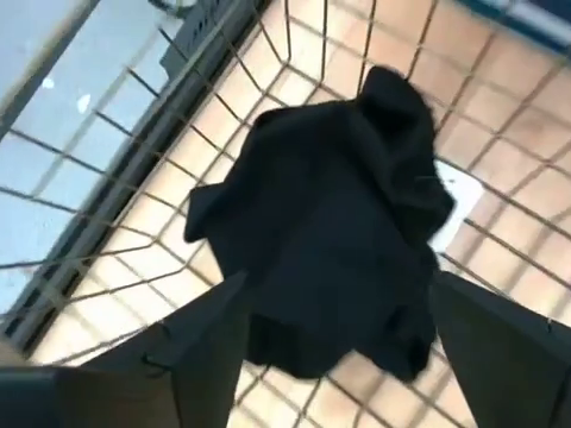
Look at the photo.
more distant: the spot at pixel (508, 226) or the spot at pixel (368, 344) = the spot at pixel (508, 226)
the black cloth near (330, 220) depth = 18cm
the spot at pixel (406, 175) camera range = 18cm
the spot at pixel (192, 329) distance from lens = 7cm
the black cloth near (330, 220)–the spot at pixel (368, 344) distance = 6cm
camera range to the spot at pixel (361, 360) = 22cm
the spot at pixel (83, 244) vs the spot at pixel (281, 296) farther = the spot at pixel (83, 244)
